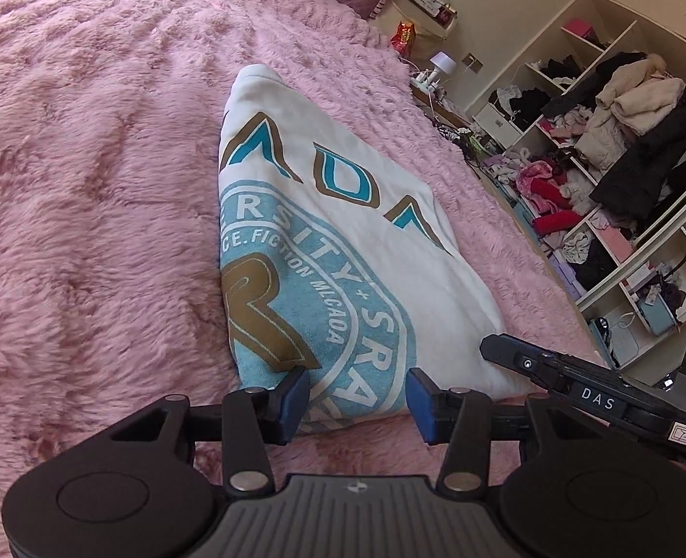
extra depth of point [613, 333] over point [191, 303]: 1619 mm
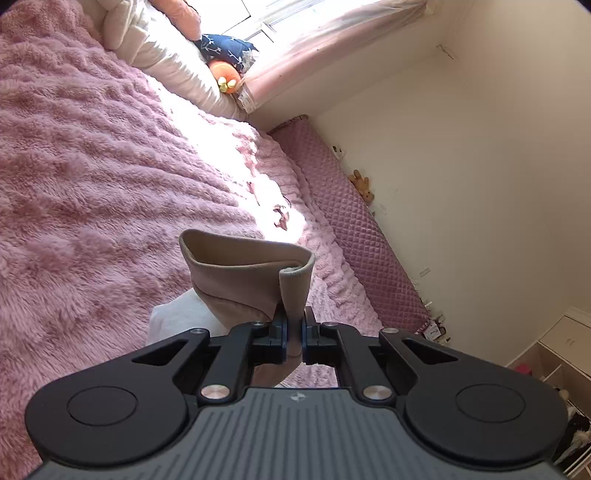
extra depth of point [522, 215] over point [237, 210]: 1086 mm
